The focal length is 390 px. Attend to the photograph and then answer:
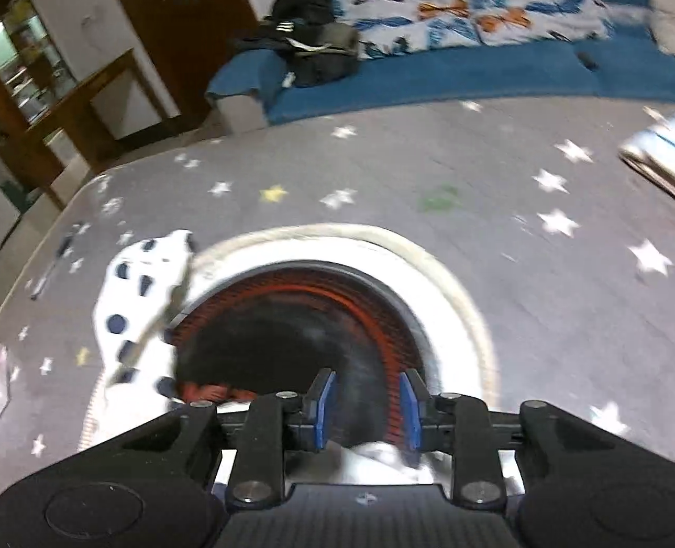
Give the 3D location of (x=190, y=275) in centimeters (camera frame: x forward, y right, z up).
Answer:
(32.6, -12.9, 0.0)

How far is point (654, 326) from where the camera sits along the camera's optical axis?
16.9cm

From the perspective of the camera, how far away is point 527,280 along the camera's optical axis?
22.0 centimetres

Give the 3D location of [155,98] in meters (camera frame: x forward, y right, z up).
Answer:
(2.263, -1.258, 1.191)

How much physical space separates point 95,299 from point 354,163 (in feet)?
1.005

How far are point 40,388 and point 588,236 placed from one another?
1.673 ft

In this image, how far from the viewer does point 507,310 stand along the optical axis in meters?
0.213

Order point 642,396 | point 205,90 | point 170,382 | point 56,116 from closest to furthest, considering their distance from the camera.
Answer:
point 642,396 < point 170,382 < point 56,116 < point 205,90

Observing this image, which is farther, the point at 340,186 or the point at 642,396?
the point at 340,186

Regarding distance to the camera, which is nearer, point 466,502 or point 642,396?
point 466,502

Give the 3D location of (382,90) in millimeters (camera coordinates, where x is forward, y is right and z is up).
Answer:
(1161, 136, 596)

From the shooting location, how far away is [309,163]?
1.242 feet

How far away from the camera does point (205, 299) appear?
30.2 cm

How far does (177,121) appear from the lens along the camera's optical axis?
241.9cm

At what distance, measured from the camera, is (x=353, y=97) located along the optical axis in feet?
3.878

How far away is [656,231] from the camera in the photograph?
0.203m

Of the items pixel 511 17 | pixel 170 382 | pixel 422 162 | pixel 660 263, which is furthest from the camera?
pixel 511 17

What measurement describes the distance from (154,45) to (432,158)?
2.477 metres

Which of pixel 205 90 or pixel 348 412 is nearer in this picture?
pixel 348 412

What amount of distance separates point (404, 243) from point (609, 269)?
142 mm

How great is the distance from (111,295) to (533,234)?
1.180ft

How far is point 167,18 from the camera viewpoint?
6.097 feet

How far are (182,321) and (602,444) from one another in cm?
29.3
